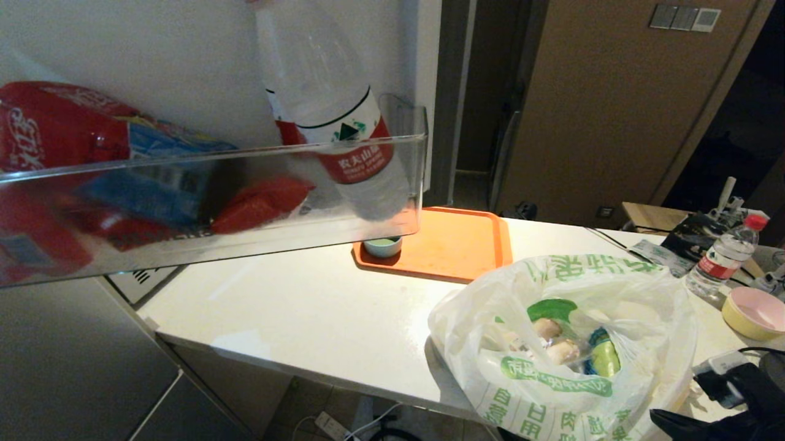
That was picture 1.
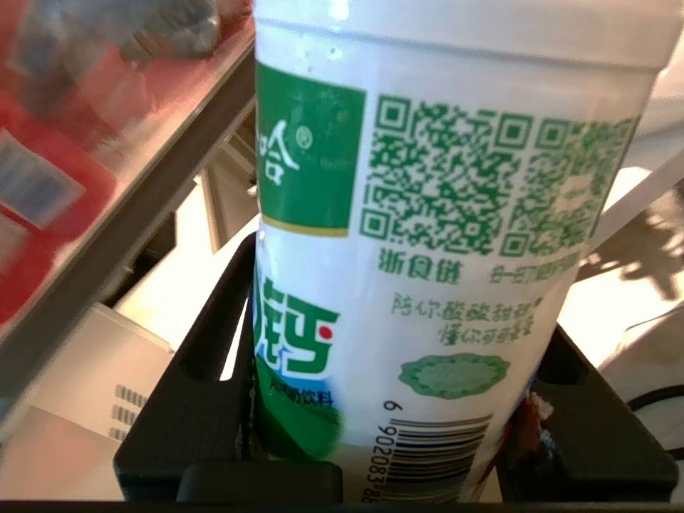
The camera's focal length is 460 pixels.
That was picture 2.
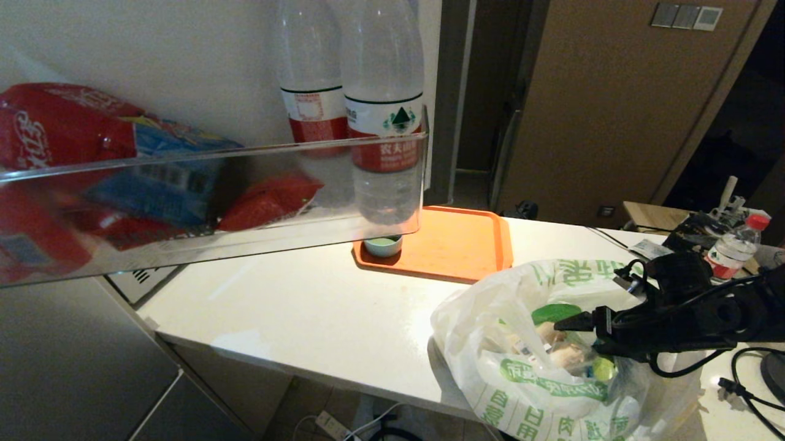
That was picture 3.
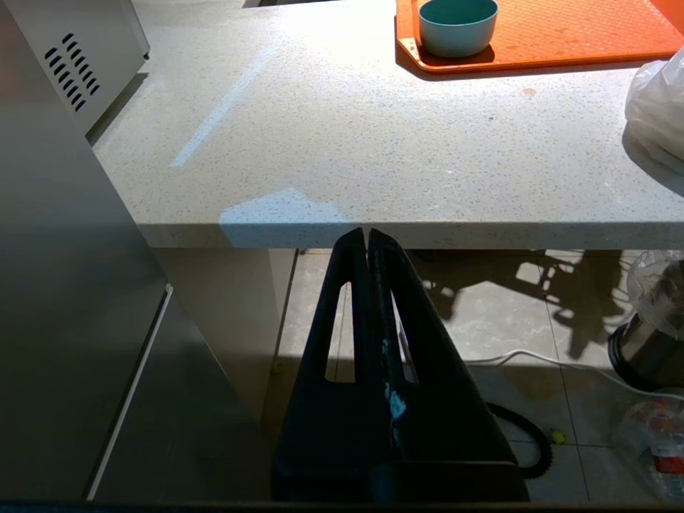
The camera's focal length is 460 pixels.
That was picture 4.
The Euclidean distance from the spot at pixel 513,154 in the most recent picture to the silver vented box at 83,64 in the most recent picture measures 529 millimetres.
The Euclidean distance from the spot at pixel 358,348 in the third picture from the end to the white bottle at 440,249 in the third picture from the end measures 17 millimetres.
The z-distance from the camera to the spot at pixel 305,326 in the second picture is 63 millimetres.
